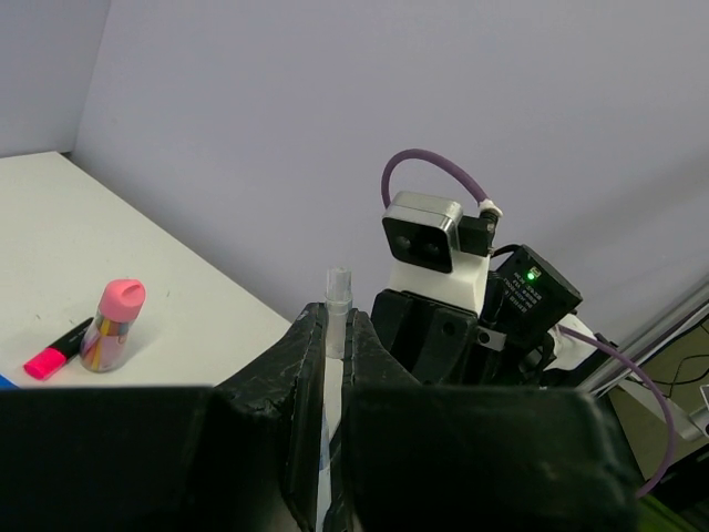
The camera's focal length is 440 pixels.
**What's the camera's distance to the spot at (382, 254)? [centimeters]**
The spot at (382, 254) is at a depth of 74.2 cm.

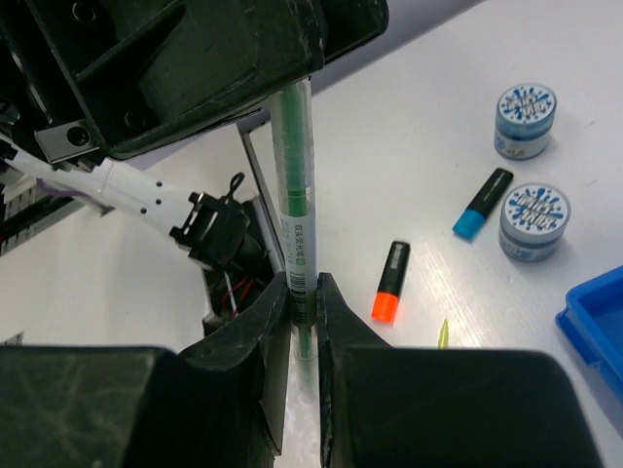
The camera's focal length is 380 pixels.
**What's the camera's distance to the spot at (291, 210)? [centimeters]**
The spot at (291, 210) is at a depth of 10.5 cm.

